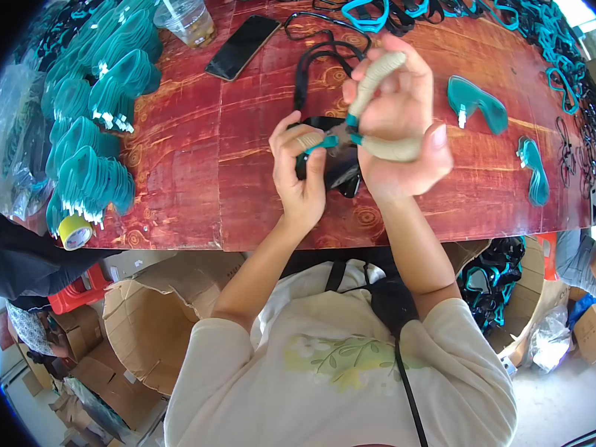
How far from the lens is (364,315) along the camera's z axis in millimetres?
344

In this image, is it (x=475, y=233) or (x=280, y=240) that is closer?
(x=280, y=240)

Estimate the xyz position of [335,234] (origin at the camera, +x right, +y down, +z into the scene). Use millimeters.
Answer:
(59, 17, 357)

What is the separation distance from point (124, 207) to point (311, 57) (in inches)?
17.46

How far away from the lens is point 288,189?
0.249m

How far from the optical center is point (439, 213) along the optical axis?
0.339 metres

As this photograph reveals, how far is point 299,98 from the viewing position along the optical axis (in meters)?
0.288

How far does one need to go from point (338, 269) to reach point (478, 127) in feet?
1.337

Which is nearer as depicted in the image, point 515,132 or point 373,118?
point 373,118

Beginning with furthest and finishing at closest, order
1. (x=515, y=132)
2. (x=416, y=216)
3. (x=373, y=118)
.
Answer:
(x=515, y=132), (x=416, y=216), (x=373, y=118)

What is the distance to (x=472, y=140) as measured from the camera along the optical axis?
0.319 metres

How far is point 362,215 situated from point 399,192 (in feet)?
0.642

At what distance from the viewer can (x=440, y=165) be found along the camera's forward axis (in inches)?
4.44

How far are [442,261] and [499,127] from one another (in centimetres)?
31.1

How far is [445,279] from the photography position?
0.270 meters

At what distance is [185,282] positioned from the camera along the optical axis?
2.044 feet

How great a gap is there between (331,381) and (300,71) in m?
0.403

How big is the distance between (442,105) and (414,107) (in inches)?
10.93

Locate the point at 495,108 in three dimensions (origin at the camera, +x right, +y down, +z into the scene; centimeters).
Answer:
(37.8, -23.3, 27.7)

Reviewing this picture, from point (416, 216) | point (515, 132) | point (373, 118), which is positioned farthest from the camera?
point (515, 132)

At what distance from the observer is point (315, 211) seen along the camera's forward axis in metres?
0.270

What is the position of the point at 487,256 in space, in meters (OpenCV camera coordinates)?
(0.629, 0.107, 0.565)
